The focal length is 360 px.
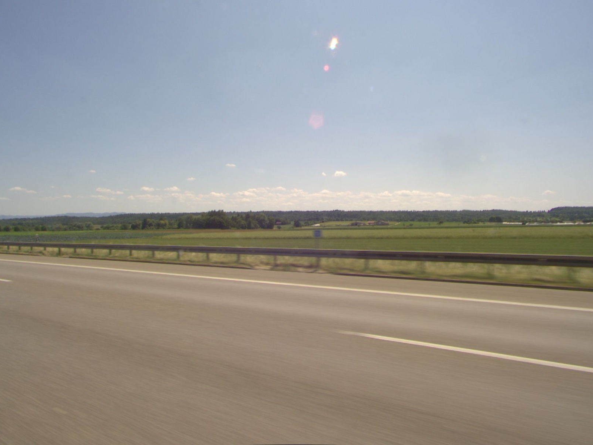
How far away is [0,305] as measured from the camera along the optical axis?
7.60 meters

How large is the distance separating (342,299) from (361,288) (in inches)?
69.4

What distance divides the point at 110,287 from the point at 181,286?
192 centimetres

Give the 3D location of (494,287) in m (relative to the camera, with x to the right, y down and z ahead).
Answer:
(5.45, 1.73, 10.06)

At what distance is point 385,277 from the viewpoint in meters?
11.9

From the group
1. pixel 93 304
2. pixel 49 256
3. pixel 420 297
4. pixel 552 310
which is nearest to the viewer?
pixel 552 310

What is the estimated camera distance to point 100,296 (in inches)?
339

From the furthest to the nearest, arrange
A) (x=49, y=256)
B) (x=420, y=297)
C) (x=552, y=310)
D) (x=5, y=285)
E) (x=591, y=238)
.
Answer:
(x=591, y=238) > (x=49, y=256) > (x=5, y=285) > (x=420, y=297) > (x=552, y=310)

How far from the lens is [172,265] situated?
16.9 m

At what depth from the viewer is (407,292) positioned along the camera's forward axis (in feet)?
30.3

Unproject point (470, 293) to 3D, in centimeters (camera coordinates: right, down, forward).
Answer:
(433, 170, 907)

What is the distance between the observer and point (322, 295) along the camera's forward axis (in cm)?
872

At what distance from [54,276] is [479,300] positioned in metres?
13.4

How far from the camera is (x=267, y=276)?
12.6 metres

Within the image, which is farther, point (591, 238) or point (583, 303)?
point (591, 238)

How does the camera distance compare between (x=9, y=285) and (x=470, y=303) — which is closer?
(x=470, y=303)

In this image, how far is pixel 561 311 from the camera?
278 inches

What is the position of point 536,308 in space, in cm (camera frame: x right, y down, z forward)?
(478, 165, 727)

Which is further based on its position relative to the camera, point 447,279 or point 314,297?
point 447,279

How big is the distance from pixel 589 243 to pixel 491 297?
47672 millimetres

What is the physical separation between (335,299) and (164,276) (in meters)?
7.11

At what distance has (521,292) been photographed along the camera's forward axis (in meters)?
9.38

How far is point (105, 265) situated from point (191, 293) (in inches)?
387
